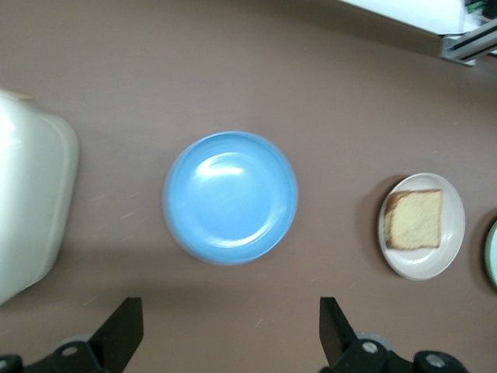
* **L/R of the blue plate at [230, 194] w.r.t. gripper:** left
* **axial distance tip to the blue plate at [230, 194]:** 311 mm
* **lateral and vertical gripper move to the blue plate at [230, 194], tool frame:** left: 23 mm, then up: 27 mm
